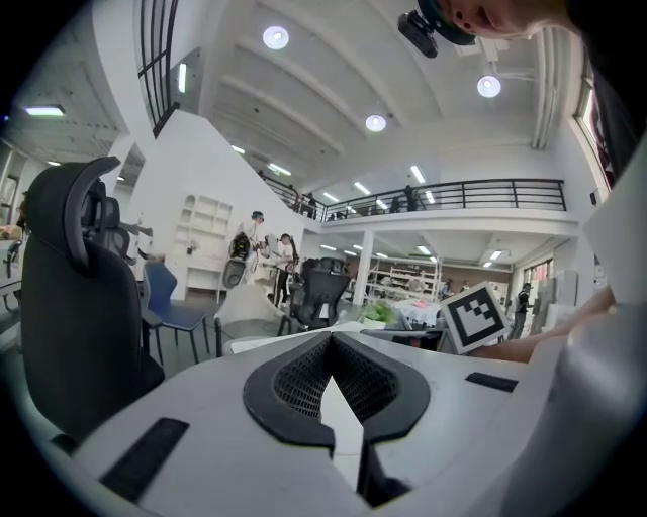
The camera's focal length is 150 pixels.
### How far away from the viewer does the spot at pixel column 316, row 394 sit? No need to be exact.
Roughly 8cm.

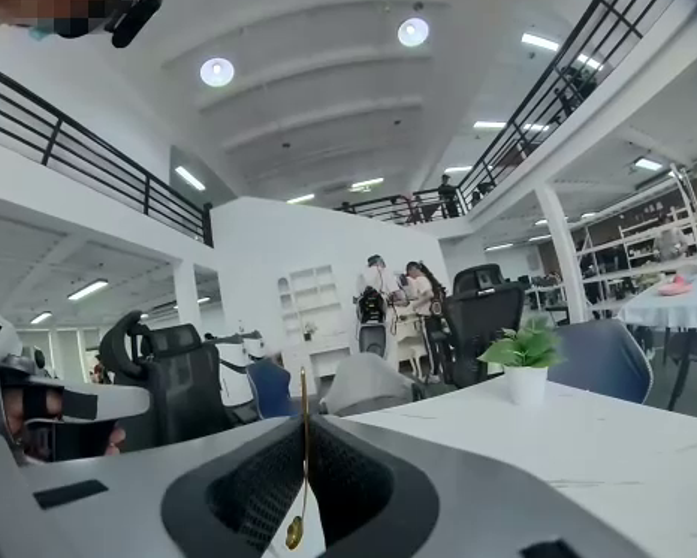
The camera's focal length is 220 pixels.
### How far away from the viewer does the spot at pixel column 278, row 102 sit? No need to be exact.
Roughly 447cm.

